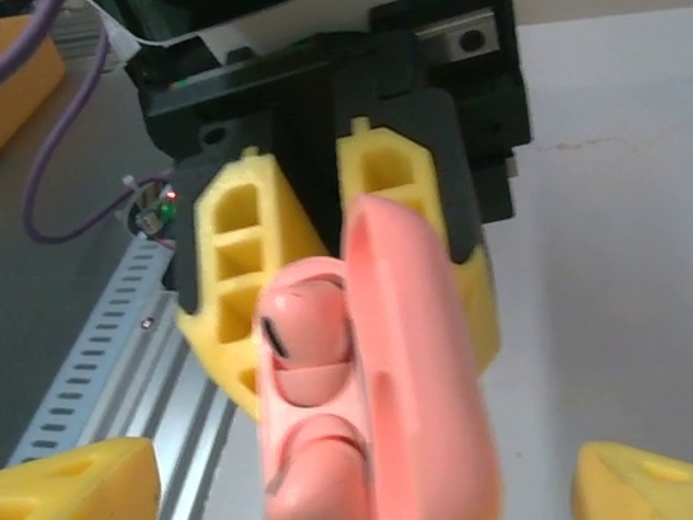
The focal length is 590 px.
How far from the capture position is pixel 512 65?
14.7cm

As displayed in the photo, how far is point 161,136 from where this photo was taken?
0.15 metres

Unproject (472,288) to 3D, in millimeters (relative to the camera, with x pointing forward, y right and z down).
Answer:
(110, 23, 5)

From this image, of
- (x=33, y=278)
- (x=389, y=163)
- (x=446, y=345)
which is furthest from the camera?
(x=33, y=278)

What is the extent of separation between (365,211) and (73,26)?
88.6cm

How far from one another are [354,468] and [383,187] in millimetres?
61

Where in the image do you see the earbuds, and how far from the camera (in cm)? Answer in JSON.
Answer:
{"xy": [308, 324], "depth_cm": 10.0}

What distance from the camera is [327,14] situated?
0.15 m

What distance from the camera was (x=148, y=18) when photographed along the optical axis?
0.12 m

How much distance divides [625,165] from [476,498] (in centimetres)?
39.9

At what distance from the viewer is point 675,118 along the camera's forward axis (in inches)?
17.13

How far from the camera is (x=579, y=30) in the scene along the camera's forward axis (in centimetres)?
54.8

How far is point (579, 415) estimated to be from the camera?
298 millimetres

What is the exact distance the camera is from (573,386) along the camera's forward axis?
30.9 cm

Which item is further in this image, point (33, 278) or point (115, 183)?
point (115, 183)

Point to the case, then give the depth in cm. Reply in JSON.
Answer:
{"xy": [443, 407], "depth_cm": 7.4}

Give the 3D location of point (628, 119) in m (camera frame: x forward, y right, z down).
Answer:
(0.445, 0.216, -0.107)

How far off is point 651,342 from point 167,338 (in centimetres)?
29.5

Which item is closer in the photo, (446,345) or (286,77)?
(446,345)
